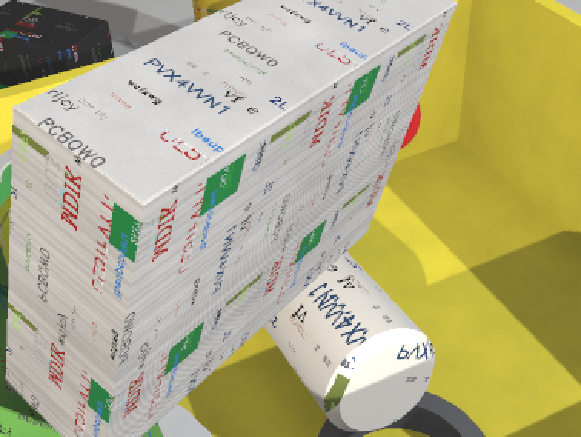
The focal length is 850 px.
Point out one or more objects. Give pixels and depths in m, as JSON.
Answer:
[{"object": "jar", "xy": [354, 348], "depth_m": 0.471}]

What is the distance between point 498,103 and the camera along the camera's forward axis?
694 millimetres

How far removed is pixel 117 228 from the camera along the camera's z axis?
276mm

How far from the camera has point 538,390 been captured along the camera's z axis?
0.57m

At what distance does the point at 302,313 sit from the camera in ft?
1.66

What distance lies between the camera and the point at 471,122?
2.424 ft

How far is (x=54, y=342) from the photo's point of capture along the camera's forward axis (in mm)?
340
